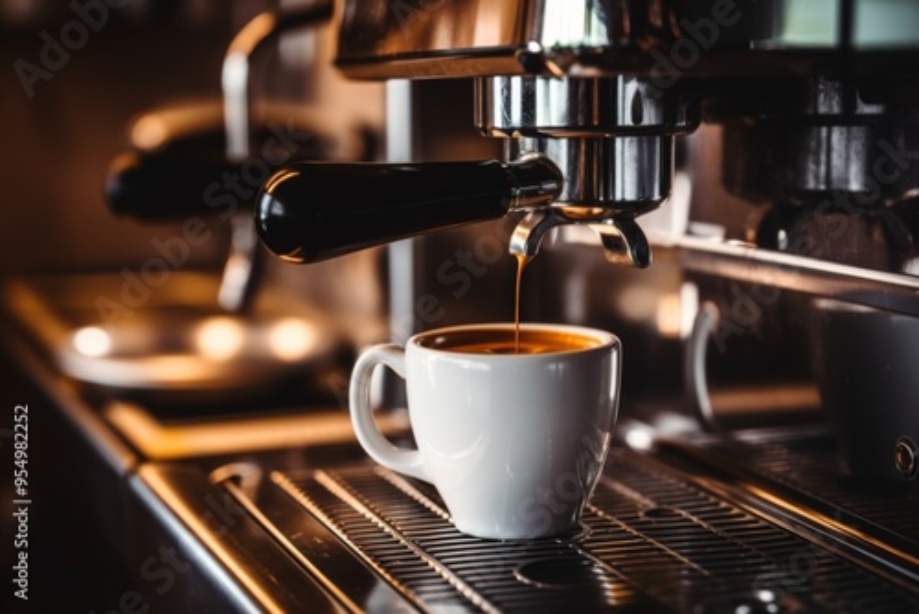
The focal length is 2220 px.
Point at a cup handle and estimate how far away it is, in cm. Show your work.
Pixel: (366, 412)
Edges: (366, 350), (394, 469)
Apparent size = sqrt((394 - 366)^2 + (469 - 350)^2) = 122 px
True size: about 4.2 cm
Depth = focal length * true size / apparent size = 2220 * 4.2 / 122 = 76.4 cm
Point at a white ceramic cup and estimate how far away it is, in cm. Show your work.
Pixel: (500, 425)
Edges: (351, 403), (609, 443)
Apparent size = sqrt((609 - 351)^2 + (443 - 403)^2) = 261 px
True size: about 8.5 cm
Depth = focal length * true size / apparent size = 2220 * 8.5 / 261 = 72.3 cm
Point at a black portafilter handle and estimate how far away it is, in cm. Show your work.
Pixel: (392, 203)
Edges: (256, 221), (561, 177)
Apparent size = sqrt((561 - 256)^2 + (221 - 177)^2) = 308 px
True size: about 9.3 cm
Depth = focal length * true size / apparent size = 2220 * 9.3 / 308 = 67.0 cm
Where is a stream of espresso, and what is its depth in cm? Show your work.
Pixel: (517, 296)
Edges: (515, 352), (521, 254)
Apparent size = sqrt((521 - 515)^2 + (352 - 254)^2) = 98 px
True size: about 3.2 cm
Depth = focal length * true size / apparent size = 2220 * 3.2 / 98 = 72.5 cm
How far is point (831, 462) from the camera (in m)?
0.75
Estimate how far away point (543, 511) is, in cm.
72.7
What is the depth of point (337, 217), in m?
0.66
